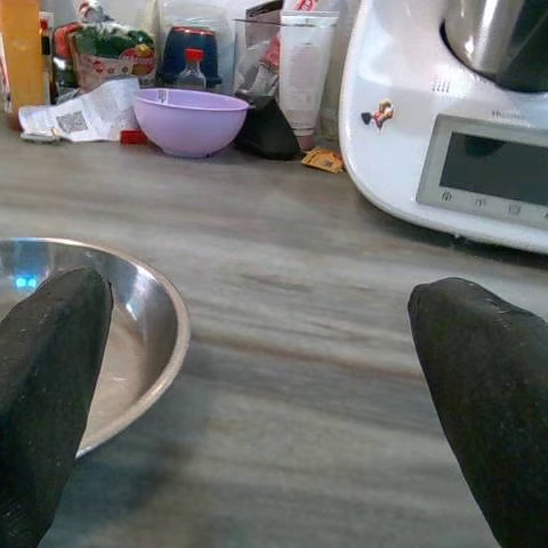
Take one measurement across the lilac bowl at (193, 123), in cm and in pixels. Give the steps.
Physical size ~ 12.0 cm
Opposite edges: (137, 119), (239, 128)
Apparent size = sqrt((239 - 137)**2 + (128 - 119)**2) = 102 px
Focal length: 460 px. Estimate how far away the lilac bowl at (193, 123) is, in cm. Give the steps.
Depth = focal length * physical size / apparent size = 460 * 12.0 / 102 = 54.1 cm
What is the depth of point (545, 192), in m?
0.35
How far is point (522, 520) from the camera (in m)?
0.07
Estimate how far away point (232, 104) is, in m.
0.58
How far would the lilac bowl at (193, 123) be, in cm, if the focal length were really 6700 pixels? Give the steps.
Depth = focal length * physical size / apparent size = 6700 * 12.0 / 102 = 788.2 cm
